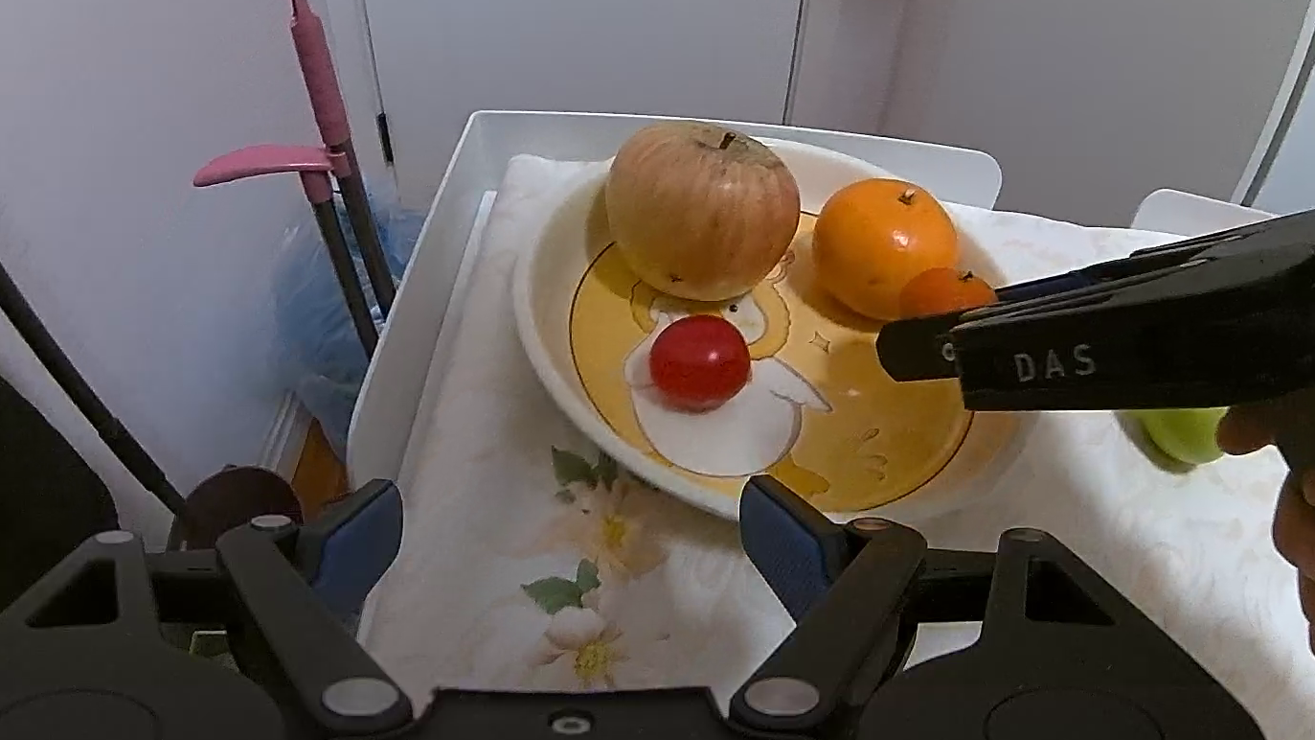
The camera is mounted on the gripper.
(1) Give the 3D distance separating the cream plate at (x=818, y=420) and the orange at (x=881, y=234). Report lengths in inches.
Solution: roughly 2.9 inches
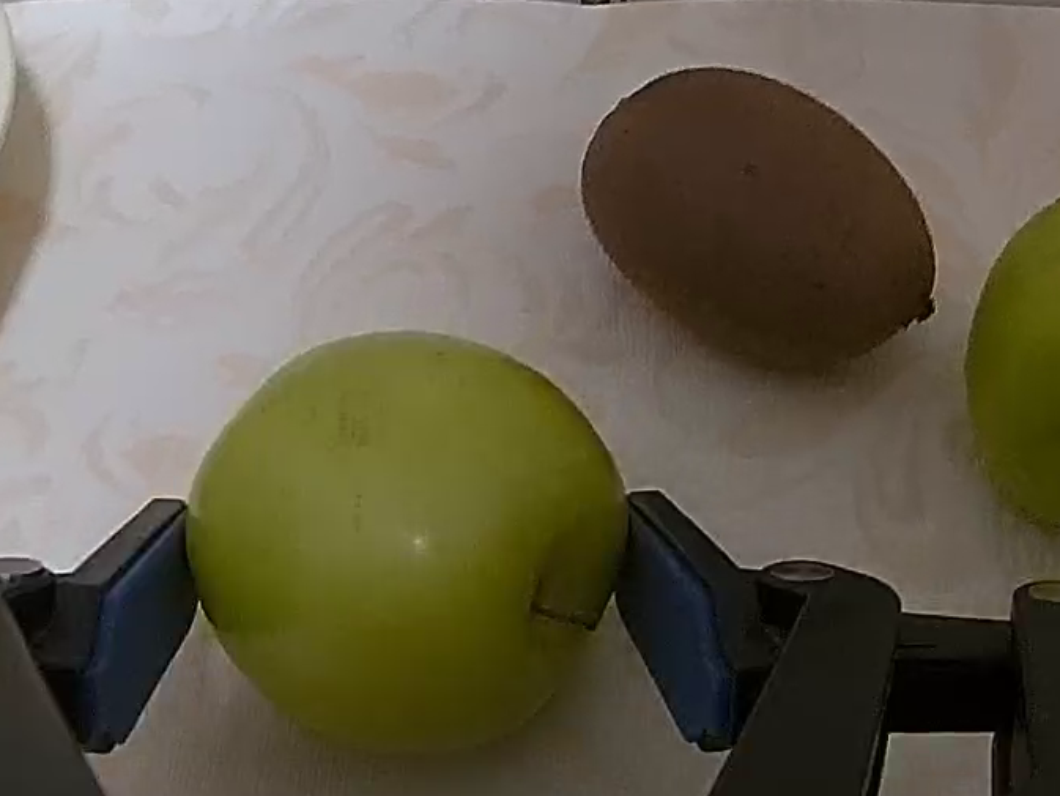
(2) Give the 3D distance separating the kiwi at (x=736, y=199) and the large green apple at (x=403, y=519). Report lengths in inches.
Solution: roughly 3.5 inches
